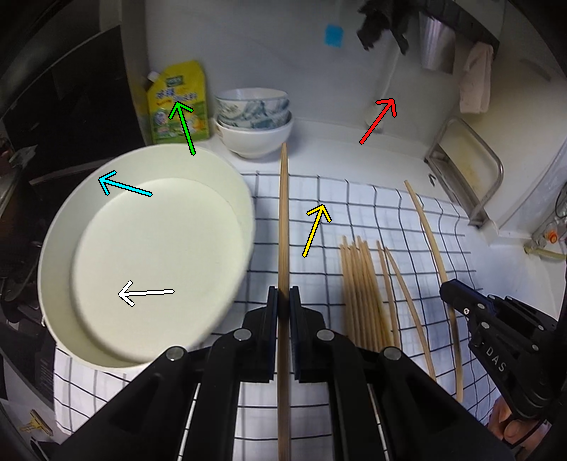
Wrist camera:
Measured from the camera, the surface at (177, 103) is 33cm away.
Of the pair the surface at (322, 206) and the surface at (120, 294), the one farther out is the surface at (322, 206).
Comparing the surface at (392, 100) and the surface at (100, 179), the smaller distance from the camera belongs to the surface at (100, 179).
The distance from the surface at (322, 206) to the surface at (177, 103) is 35cm.
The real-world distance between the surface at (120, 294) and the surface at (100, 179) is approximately 18cm.
